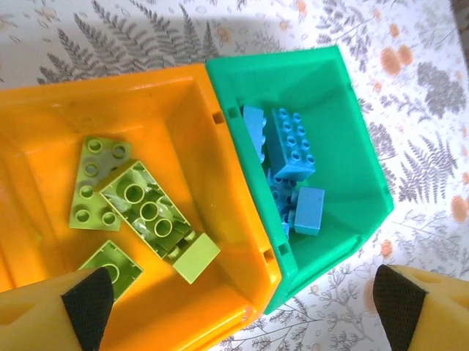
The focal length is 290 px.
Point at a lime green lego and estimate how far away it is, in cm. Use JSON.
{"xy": [124, 270], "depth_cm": 18.6}
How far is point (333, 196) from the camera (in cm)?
26.7
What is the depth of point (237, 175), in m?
0.171
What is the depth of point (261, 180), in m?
0.175
